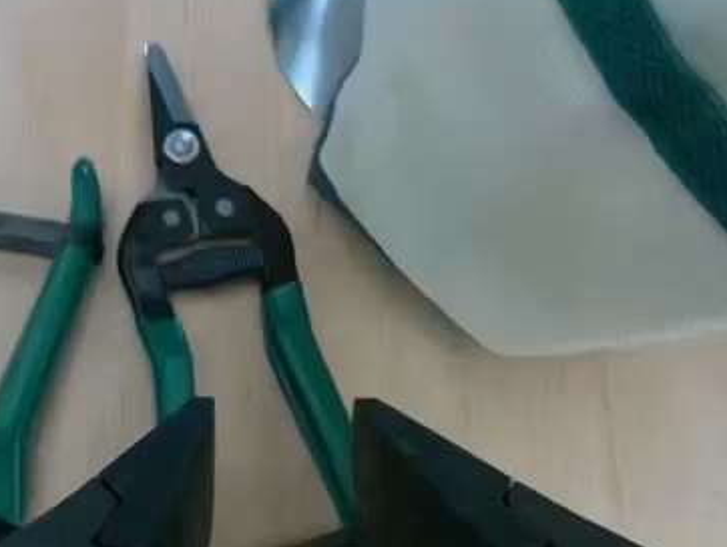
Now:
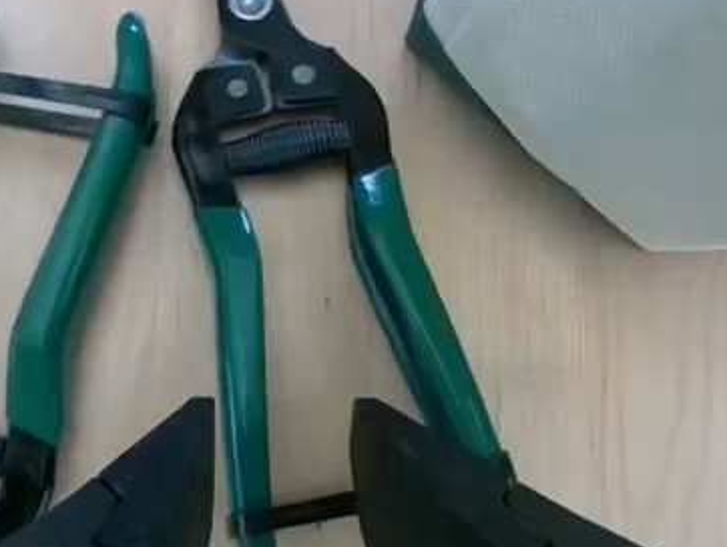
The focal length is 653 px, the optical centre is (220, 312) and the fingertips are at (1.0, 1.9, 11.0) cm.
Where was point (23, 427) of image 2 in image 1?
out of view
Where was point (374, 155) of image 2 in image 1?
[283, 273]
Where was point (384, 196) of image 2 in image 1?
[291, 306]
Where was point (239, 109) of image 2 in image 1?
[173, 235]
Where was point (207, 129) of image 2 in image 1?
[147, 252]
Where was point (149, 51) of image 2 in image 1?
[99, 188]
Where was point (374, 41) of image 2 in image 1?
[282, 183]
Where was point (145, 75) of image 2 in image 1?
[96, 207]
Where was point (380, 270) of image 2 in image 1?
[288, 366]
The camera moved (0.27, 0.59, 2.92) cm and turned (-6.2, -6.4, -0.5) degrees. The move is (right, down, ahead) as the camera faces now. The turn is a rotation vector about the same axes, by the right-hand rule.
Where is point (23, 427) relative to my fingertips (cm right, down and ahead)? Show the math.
Same point in image 1: out of view, so can't triangulate
Depth by eye ≈ 12.7 cm
Right of the camera = (x - centre x) · depth / focal length = (23 - 220) · 12.7 / 653 = -3.8 cm
Down from the camera = (y - centre y) · depth / focal length = (427 - 312) · 12.7 / 653 = 2.2 cm
From the fingertips = (right, down, depth) - fingertips = (-3.8, 2.2, 12.7) - (1.0, 1.9, 11.0) = (-4.8, 0.3, 1.7) cm
If I closed now, would that point be between the fingertips? no
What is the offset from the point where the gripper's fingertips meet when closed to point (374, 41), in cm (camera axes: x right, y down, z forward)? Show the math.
Same point in image 1: (282, 183)
Lens distortion: small
Corrected for the turn = (282, 183) rotated by (6.2, 6.4, 0.5) degrees = (361, 106)
Disparity in y = 106 - 41 = 65 px
Pixels from centre = 106 - 312 = -206 px
Depth = (focal length · move down - pixels from centre · move ahead) / disparity = (653 · 0.59 - (-206) · 2.92) / 65 = (385.27 - (-601.52)) / 65 = 986.79 / 65 = 15.2 cm
Right of the camera = (x - centre x) · depth / focal length = (374 - 220) · 15.2 / 653 = 3.6 cm
Down from the camera = (y - centre y) · depth / focal length = (41 - 312) · 15.2 / 653 = -6.3 cm
From the fingertips = (right, down, depth) - fingertips = (3.6, -6.3, 15.2) - (1.0, 1.9, 11.0) = (2.6, -8.2, 4.2) cm
If I closed now, would that point be between the fingertips? no
